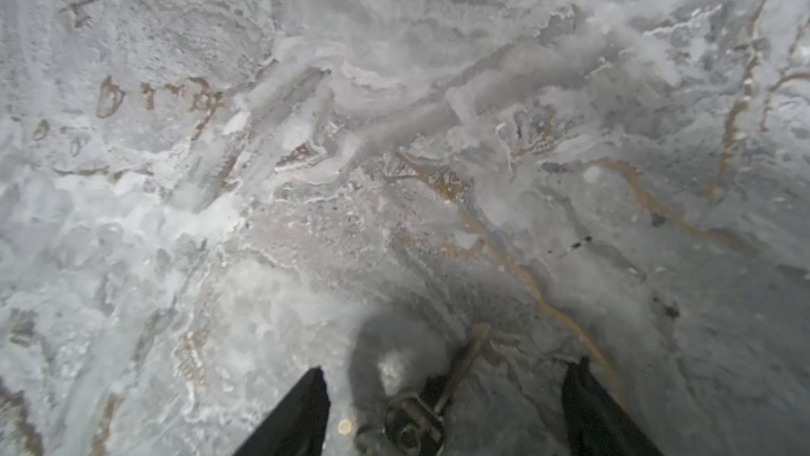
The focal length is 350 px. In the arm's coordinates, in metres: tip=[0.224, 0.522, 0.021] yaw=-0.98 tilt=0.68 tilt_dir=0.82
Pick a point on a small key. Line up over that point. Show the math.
Small key: pixel (416, 427)
Spot straight below the gripper: (448, 377)
Offset right in the image: about -0.009 m
Offset up in the image: about -0.013 m
Image right, in the arm's axes = (cos(yaw), sin(yaw)) = (cos(-0.98), sin(-0.98)) = (0.557, -0.830)
Image up, in the arm's axes = (-sin(yaw), cos(yaw)) = (0.830, 0.557)
Move = offset right * image right + offset up * image up = -0.009 * (0.557, -0.830) + (-0.013) * (0.830, 0.557) = (-0.016, 0.000) m
New position = tip + move = (0.224, 0.522) + (-0.016, 0.000) = (0.208, 0.522) m
Distance to move = sqrt((-0.016)^2 + 0.000^2) = 0.016 m
Lined up already (within 0.02 m)? 0.016 < 0.02, so yes
